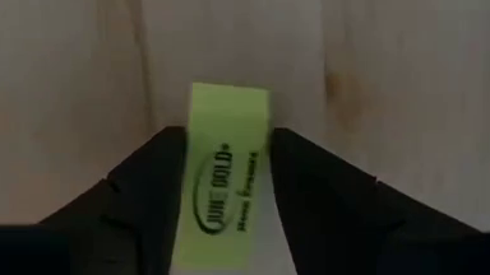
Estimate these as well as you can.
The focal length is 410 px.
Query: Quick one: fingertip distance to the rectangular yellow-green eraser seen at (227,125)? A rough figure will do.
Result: Around 1 centimetre, I'd say.
